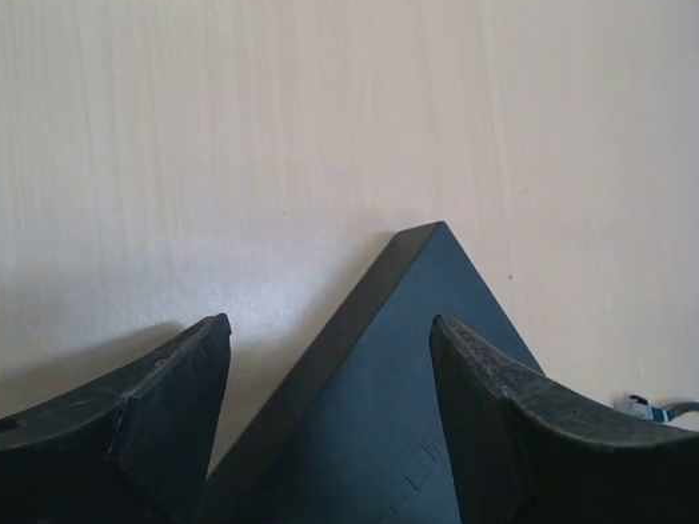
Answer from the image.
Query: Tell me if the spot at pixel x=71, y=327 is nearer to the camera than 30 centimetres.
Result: Yes
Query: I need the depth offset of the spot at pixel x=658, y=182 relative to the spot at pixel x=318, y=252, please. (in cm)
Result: Looks like 21.1 centimetres.
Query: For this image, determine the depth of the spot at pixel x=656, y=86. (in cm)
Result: It's about 42.8 centimetres away.
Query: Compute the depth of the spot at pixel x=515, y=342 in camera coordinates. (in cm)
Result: 21.4 centimetres or so.
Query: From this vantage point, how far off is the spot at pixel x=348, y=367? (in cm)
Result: It's 15.9 centimetres away.
